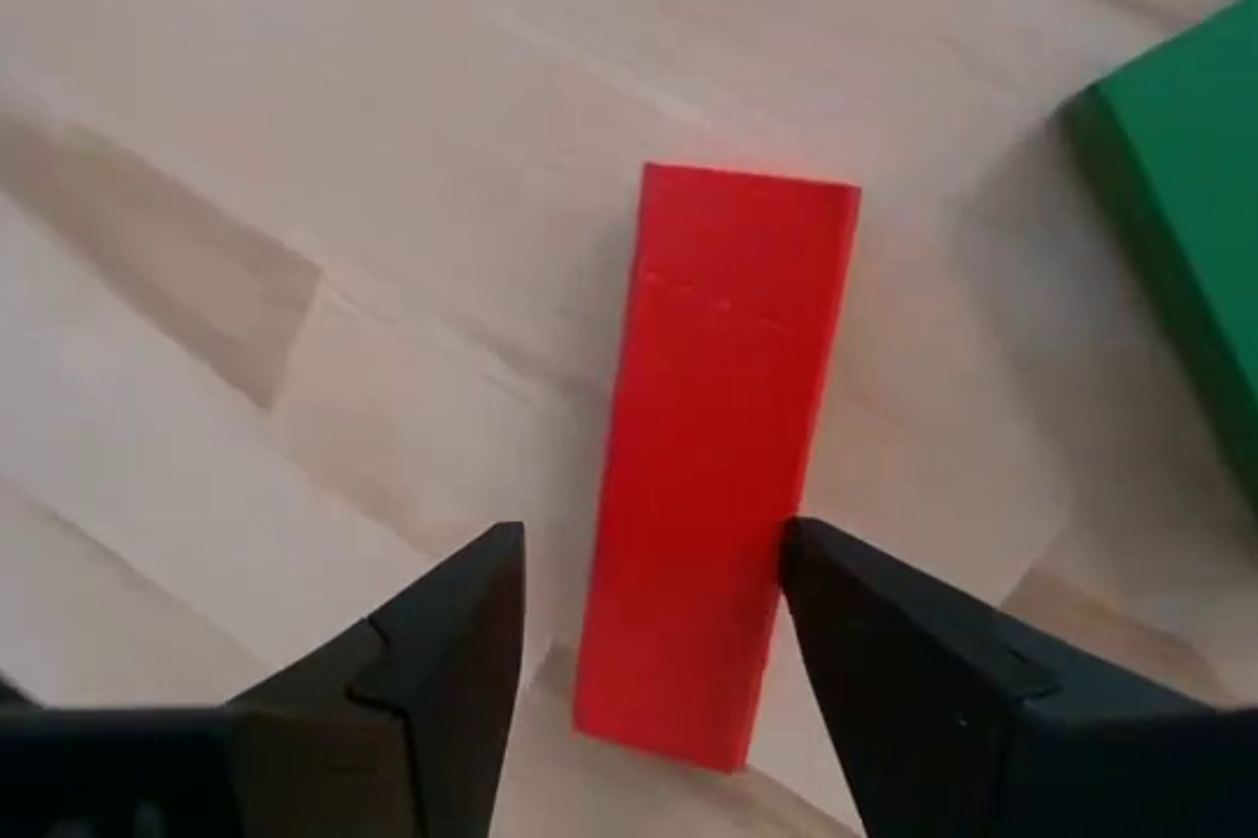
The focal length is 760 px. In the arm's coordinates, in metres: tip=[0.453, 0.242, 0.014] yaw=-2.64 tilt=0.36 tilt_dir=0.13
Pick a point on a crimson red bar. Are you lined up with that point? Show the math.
Crimson red bar: at (728, 443)
Spot straight below the gripper: (675, 543)
Error right in the picture ≈ 0.007 m
Error up in the picture ≈ 0.015 m
Picture right, in the arm's axes = (cos(yaw), sin(yaw)) = (cos(-2.64), sin(-2.64)) = (-0.877, -0.481)
Picture up, in the arm's axes = (-sin(yaw), cos(yaw)) = (0.481, -0.877)
Move = error right × picture right + error up × picture up = 0.007 × (-0.877, -0.481) + 0.015 × (0.481, -0.877) = (0.001, -0.017) m
Goal = tip + move = (0.453, 0.242) + (0.001, -0.017) = (0.454, 0.225) m
Distance to move = √(0.001² + (-0.017)²) = 0.017 m
Lined up (within 0.02 m)? 0.017 < 0.02, so yes
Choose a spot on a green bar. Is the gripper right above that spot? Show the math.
Green bar: at (1235, 280)
Spot straight below the gripper: (675, 543)
Error right in the picture ≈ 0.066 m
Error up in the picture ≈ 0.039 m
Picture right, in the arm's axes = (cos(yaw), sin(yaw)) = (cos(-2.64), sin(-2.64)) = (-0.877, -0.481)
Picture up, in the arm's axes = (-sin(yaw), cos(yaw)) = (0.481, -0.877)
Move = error right × picture right + error up × picture up = 0.066 × (-0.877, -0.481) + 0.039 × (0.481, -0.877) = (-0.039, -0.066) m
Goal = tip + move = (0.453, 0.242) + (-0.039, -0.066) = (0.414, 0.176) m
Distance to move = √((-0.039)² + (-0.066)²) = 0.077 m
Lined up (within 0.02 m)? 0.077 ≥ 0.02, so no
